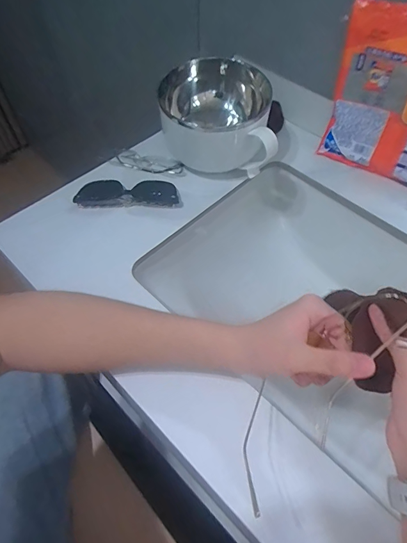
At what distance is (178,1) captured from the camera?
1.962 ft

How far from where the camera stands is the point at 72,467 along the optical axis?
58.7cm

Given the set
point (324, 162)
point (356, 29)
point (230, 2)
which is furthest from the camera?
point (230, 2)

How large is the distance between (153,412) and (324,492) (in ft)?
0.561

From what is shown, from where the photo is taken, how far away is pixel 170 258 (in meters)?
0.514

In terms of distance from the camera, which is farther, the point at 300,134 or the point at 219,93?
the point at 300,134

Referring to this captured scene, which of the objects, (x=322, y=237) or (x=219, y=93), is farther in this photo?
(x=322, y=237)

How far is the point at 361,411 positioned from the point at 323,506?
0.635 feet

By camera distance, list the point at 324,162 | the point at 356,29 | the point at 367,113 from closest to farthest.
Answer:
the point at 356,29 < the point at 367,113 < the point at 324,162

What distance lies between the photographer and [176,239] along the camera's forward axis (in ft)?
1.662

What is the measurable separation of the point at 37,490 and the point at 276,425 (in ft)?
1.319

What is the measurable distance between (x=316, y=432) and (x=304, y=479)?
4.17 inches

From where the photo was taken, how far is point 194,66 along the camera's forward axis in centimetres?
51.4

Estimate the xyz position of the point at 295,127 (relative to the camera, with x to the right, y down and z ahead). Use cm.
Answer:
(15.8, -24.7, 62.3)

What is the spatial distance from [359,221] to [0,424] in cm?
65.8

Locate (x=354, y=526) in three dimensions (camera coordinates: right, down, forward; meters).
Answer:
(0.125, 0.211, 0.301)

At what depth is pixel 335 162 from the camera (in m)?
0.572

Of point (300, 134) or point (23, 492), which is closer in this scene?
point (23, 492)

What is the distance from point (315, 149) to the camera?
1.936 ft

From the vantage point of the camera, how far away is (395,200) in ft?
1.709

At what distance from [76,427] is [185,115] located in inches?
22.02

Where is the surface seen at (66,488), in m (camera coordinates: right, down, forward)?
(-0.211, 0.334, 0.558)

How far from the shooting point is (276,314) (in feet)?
1.130
